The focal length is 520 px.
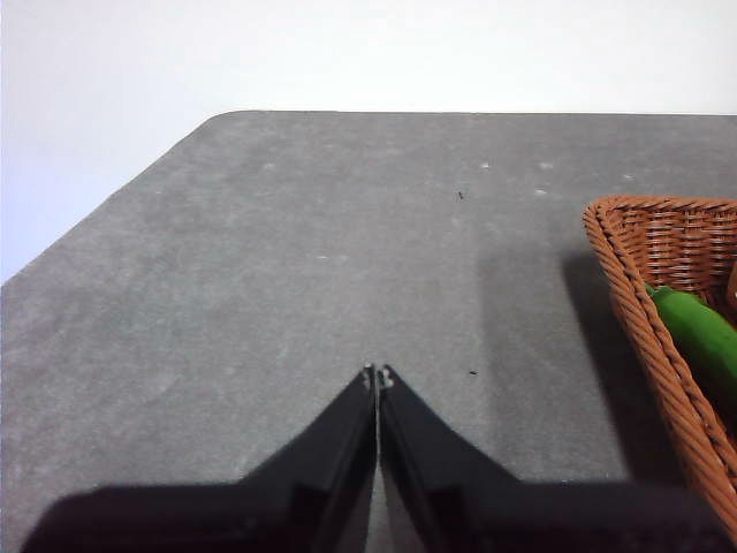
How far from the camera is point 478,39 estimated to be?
2.222ft

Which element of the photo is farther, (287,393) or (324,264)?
(324,264)

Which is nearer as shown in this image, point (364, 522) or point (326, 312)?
point (364, 522)

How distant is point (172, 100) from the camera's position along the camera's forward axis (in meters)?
0.741

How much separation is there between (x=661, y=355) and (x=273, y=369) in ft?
0.657

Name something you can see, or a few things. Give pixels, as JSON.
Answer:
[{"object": "wicker basket", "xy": [656, 289]}]

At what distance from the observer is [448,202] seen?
49.2 centimetres

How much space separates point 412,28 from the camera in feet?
2.211

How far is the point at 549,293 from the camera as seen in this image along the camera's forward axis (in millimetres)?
367

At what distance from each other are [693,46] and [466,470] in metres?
0.773

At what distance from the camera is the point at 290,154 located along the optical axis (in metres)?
0.607

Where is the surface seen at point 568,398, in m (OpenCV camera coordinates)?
(0.104, 0.066, 0.285)

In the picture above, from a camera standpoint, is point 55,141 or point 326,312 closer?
point 326,312

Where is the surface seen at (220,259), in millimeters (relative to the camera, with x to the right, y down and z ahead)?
(-122, -14, 408)

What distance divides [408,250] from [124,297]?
210 mm

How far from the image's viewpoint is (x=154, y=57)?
0.712m

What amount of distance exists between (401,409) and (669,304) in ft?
0.785

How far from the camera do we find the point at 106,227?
1.497 ft
